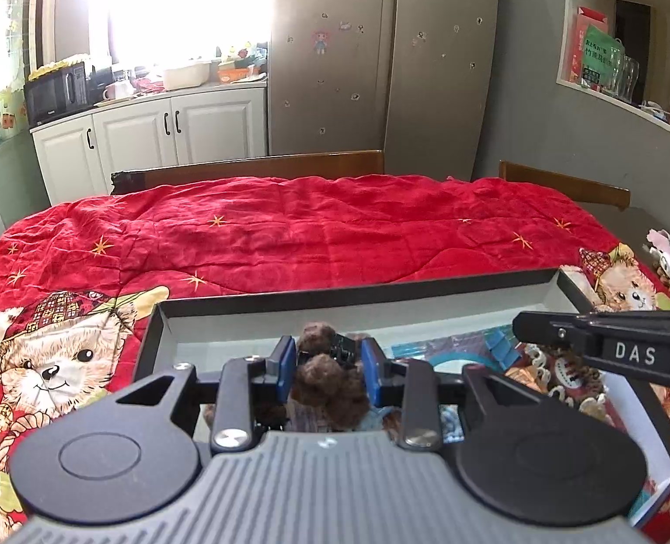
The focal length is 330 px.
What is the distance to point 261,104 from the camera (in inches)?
52.97

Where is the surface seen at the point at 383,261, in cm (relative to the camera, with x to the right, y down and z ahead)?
(4.5, -1.0, 29.9)

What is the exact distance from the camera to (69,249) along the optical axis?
0.895 feet

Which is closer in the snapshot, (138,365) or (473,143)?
(138,365)

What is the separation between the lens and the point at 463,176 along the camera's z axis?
136.8cm

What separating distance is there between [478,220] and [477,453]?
0.37 m

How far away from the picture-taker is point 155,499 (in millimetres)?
40

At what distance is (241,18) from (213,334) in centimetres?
192.2

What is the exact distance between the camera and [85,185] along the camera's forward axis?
1344 millimetres

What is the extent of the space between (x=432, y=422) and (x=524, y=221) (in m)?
0.40

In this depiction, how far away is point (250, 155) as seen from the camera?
148.4 cm

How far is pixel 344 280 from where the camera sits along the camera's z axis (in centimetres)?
27.6

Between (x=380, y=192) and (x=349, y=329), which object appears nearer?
(x=349, y=329)

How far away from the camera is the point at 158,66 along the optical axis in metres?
1.35

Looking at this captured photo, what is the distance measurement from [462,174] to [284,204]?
48.77 inches

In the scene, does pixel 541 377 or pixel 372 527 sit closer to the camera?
pixel 372 527

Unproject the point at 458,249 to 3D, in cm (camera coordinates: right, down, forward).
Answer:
(13.0, -2.3, 32.4)
